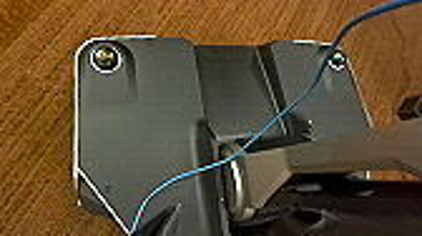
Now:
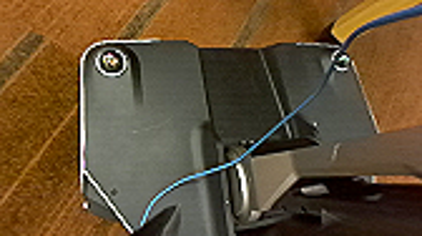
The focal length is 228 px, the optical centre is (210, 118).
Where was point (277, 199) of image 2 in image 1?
[270, 196]
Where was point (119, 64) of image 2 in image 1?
[114, 61]
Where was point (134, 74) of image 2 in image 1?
[129, 71]
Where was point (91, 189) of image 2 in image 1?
[86, 188]
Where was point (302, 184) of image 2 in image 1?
[295, 181]
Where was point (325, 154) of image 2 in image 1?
[318, 150]
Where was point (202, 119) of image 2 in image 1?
[197, 116]
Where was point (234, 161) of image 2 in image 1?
[228, 159]
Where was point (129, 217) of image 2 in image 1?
[124, 214]
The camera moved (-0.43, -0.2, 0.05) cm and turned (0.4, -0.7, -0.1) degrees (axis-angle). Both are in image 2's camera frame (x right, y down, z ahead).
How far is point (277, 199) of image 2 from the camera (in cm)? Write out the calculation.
In image 1: (270, 196)
Lens distortion: small
Corrected for the turn = (270, 196) rotated by (-0.4, 0.7, 0.1) degrees = (273, 198)
Disparity in x = 273 − 277 = -4 px, too small to triangulate
Depth ≈ 30.3 cm
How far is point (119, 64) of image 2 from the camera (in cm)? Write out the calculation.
In image 1: (114, 61)
Lens distortion: small
Corrected for the turn = (114, 61) rotated by (-0.4, 0.7, 0.1) degrees = (118, 63)
Disparity in x = 118 − 119 = -1 px, too small to triangulate
Depth ≈ 42.3 cm
